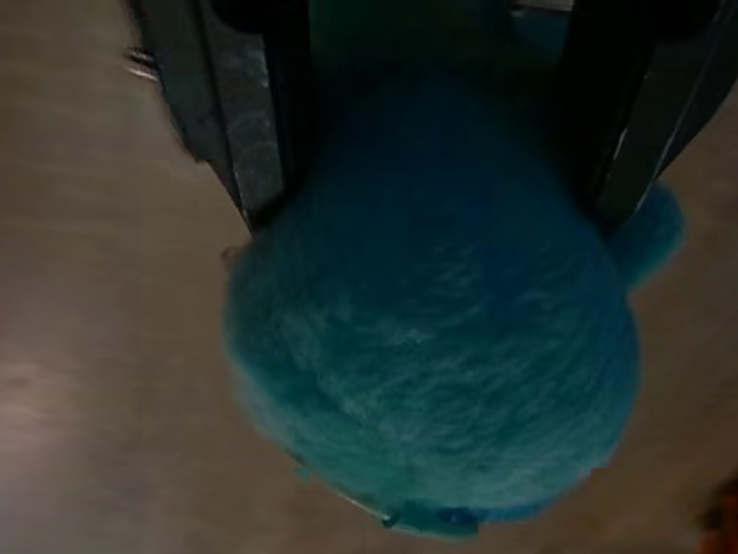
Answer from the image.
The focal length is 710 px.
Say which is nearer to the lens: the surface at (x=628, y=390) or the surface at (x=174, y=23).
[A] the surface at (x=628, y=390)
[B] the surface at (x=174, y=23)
[B] the surface at (x=174, y=23)
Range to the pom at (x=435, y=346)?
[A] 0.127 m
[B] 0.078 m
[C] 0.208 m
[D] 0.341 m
[B] 0.078 m
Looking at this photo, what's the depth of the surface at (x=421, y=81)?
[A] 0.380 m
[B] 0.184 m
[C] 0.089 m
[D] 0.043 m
[C] 0.089 m
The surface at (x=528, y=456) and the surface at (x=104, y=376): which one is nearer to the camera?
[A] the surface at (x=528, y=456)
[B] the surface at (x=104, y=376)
[A] the surface at (x=528, y=456)
